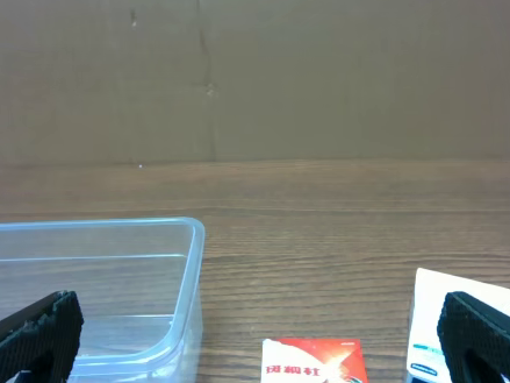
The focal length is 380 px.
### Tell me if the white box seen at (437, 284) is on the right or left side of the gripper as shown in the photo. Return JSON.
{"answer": "right"}

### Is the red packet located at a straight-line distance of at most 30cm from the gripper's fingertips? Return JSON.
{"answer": true}

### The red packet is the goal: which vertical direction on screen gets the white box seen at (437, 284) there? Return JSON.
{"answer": "down"}

